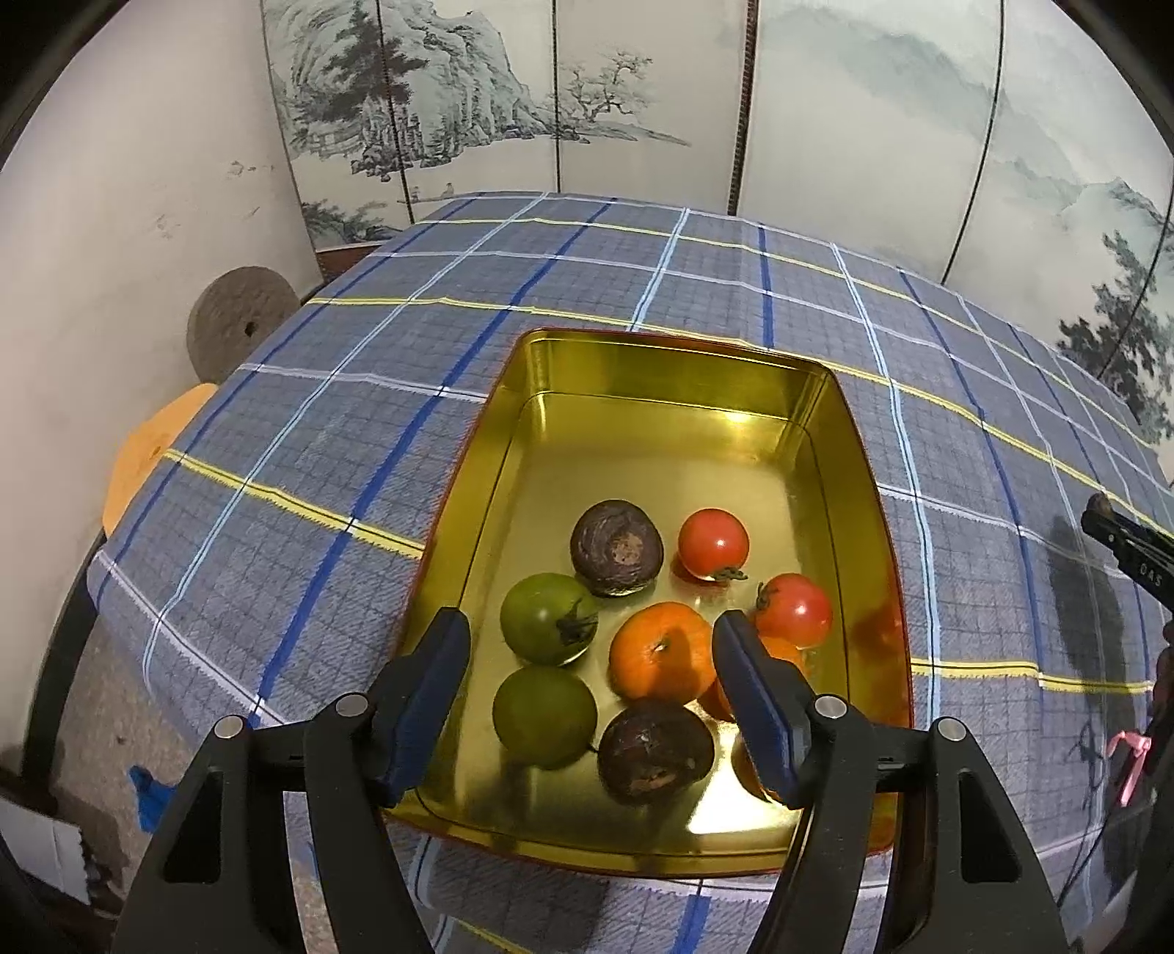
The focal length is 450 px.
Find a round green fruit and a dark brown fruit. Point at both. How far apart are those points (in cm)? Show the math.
Round green fruit: pixel (548, 610), depth ≈ 15.6 cm
Dark brown fruit: pixel (617, 551), depth ≈ 18.1 cm
Offset in the image plane ≈ 3.2 cm
Depth offset = 18.1 - 15.6 = 2.5 cm
Total distance = sqrt(offset in the image plane^2 + depth offset^2) = sqrt(3.2^2 + 2.5^2) = 4.1 cm
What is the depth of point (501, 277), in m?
0.375
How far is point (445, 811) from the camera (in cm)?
13.6
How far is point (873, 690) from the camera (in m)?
0.139
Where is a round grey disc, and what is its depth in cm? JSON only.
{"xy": [246, 303], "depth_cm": 106.3}
